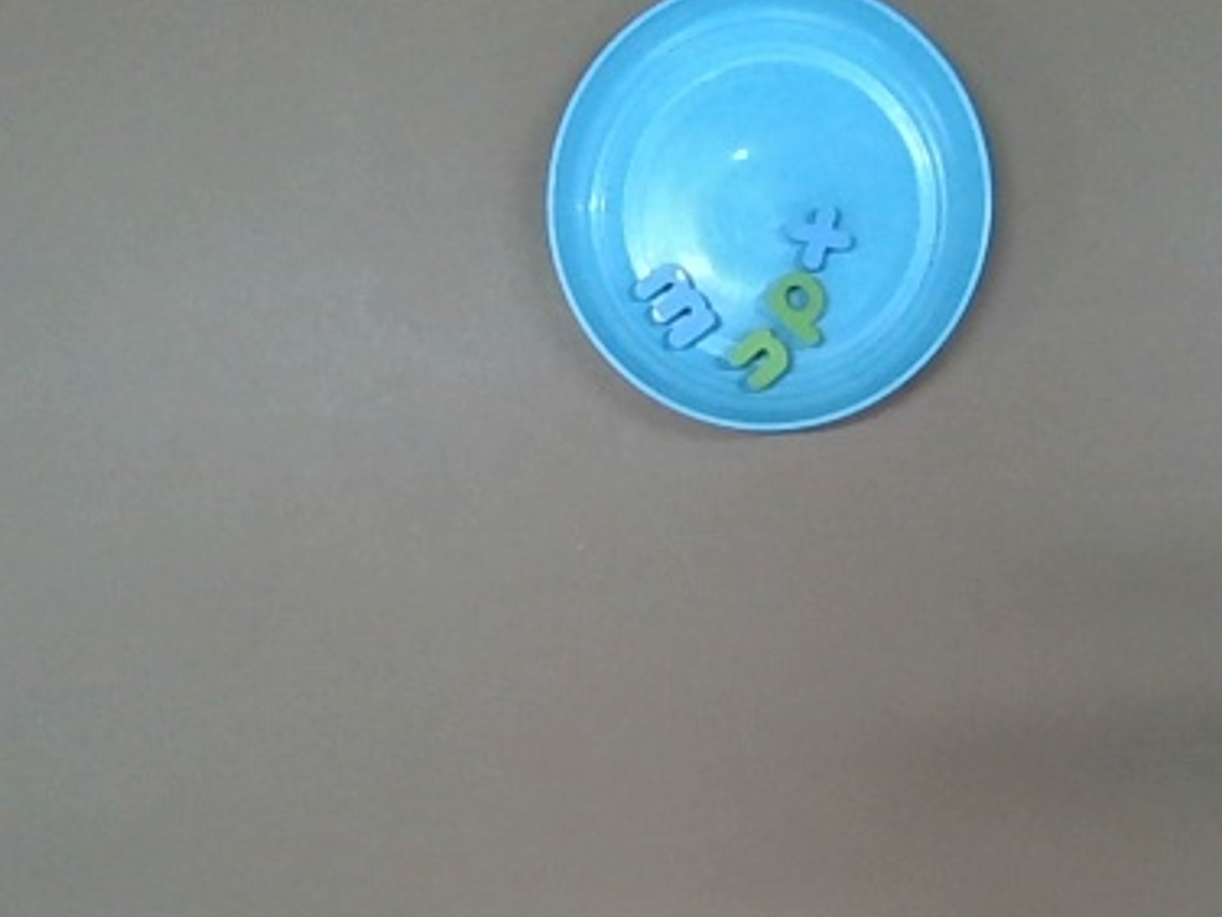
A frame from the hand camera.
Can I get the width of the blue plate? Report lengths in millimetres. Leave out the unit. 201
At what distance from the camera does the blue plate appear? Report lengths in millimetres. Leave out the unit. 579
